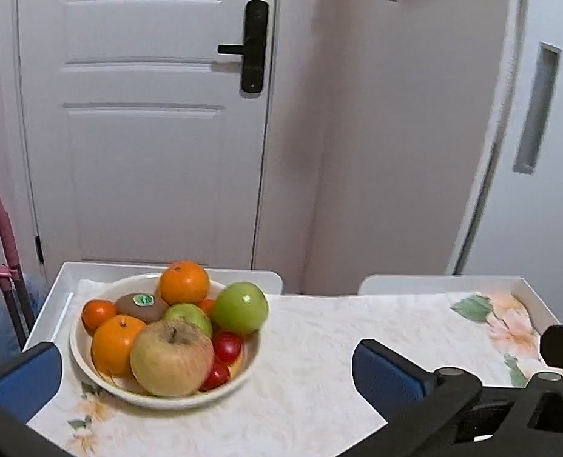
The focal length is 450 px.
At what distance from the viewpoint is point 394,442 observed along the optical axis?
7.1 cm

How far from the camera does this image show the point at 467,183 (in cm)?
62.9

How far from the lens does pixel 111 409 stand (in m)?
0.371

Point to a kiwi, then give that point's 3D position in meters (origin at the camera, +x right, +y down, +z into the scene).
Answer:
(142, 303), at (-0.143, 0.079, 0.449)

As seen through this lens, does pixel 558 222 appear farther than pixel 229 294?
Yes

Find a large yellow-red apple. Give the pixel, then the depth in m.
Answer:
(172,358), 0.349 m

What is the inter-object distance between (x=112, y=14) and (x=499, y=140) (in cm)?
104.1

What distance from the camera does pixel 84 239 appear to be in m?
1.425

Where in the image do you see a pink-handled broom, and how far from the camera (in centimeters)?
(11, 259), 58.5 centimeters

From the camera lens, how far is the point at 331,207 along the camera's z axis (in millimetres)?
1316

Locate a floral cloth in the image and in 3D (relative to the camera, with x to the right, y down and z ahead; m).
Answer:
(335,369), at (0.060, 0.149, 0.466)

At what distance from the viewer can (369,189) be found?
3.373 ft

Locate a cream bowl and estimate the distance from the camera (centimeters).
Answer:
(238, 378), 39.4 centimeters

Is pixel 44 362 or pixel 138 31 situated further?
pixel 138 31

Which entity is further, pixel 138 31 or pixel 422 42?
pixel 138 31

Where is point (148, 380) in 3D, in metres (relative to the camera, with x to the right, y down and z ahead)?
(-0.106, 0.125, 0.346)

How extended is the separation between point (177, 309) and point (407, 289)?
31.2cm

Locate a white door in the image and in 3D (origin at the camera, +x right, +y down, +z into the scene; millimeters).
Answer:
(153, 66), at (-353, -467, 1197)

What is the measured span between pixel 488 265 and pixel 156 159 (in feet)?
3.282

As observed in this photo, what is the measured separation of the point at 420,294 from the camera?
1.951 feet

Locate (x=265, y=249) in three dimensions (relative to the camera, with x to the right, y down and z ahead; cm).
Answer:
(-5.4, 7.1, 154.4)

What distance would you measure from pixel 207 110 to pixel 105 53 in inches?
13.53

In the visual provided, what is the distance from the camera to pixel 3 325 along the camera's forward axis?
89.2 cm
